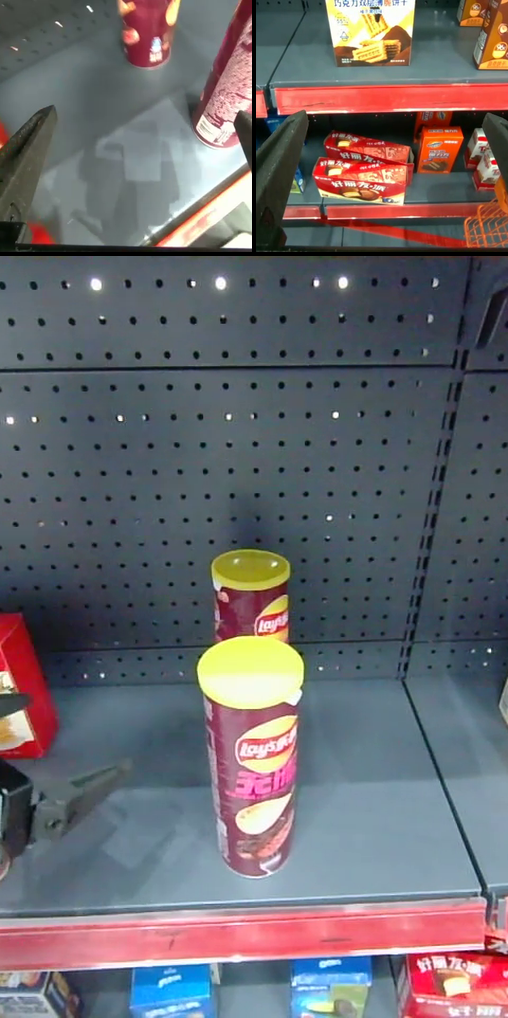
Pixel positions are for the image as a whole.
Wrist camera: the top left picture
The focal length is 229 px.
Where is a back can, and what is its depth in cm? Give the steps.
Location: (144, 35)
Edges: (122, 34), (173, 34)
Apparent size = 173 - 122 = 51 px
Real size ≈ 6.5 cm
Distance = focal length * real size / apparent size = 229 * 6.5 / 51 = 29.2 cm
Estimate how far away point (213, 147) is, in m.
0.268
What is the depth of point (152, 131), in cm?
28.6
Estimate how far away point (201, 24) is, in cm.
35.9
